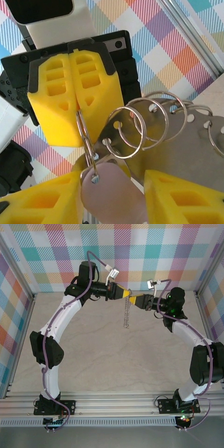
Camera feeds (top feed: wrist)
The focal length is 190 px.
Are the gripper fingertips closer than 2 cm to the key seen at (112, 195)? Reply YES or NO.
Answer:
YES
